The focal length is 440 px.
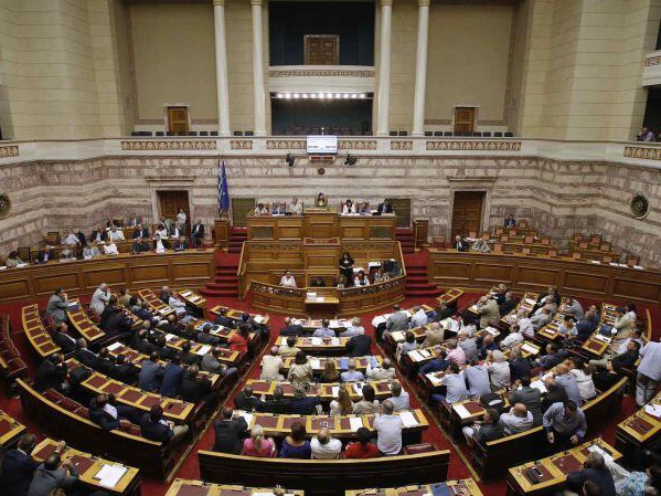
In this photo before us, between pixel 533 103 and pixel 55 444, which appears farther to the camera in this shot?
pixel 533 103

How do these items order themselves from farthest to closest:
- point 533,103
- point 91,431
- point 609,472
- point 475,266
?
point 533,103 > point 475,266 > point 91,431 > point 609,472

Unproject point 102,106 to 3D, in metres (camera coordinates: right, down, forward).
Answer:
(-9.39, -5.80, 18.07)

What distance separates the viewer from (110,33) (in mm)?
17640

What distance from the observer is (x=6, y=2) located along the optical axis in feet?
47.5

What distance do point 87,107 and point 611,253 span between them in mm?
19521

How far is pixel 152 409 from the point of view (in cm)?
649

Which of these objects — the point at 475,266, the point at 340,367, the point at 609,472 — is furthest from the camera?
the point at 475,266

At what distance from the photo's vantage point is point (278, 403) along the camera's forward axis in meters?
7.27

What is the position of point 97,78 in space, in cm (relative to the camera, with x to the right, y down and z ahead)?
(-947, -686, 1786)

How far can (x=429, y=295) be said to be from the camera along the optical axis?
14.9 meters

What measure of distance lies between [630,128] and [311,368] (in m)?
14.1

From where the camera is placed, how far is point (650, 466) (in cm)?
595

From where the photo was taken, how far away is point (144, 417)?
656cm

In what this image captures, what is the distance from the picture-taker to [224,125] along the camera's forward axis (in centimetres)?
1848

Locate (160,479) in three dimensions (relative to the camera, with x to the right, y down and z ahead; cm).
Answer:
(-259, 354, 672)

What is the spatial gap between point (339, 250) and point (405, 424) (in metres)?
8.81

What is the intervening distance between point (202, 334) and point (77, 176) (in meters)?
10.3

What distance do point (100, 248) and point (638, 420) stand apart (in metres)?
15.2

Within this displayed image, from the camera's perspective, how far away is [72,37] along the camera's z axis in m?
16.0

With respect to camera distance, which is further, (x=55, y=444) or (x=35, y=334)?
(x=35, y=334)

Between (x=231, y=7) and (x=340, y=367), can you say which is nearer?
(x=340, y=367)

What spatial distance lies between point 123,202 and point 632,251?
19.1 meters
